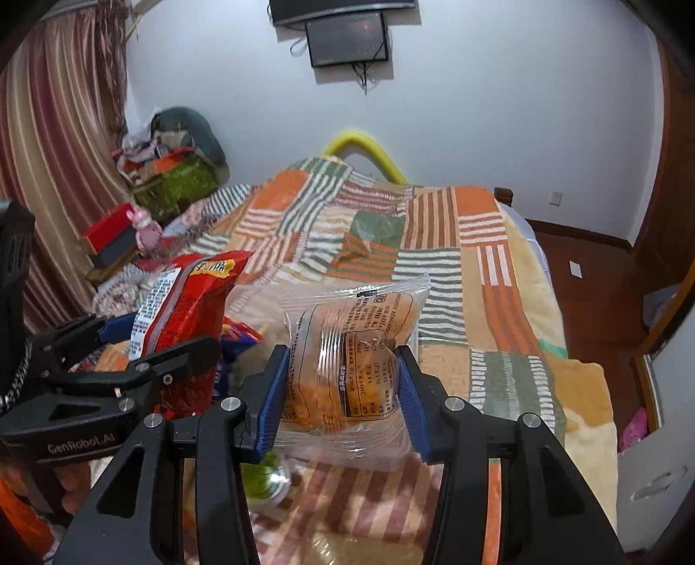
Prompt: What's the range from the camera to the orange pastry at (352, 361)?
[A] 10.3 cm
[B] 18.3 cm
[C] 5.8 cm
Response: A

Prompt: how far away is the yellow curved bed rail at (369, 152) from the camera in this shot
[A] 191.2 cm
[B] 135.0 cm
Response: B

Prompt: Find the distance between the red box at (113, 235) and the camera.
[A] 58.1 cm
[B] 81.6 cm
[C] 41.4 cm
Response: B

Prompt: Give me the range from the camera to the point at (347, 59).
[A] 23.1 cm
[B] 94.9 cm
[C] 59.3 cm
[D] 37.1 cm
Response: B

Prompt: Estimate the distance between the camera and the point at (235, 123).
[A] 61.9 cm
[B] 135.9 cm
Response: B

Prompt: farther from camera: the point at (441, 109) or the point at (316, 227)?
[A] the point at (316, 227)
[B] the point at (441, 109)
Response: B

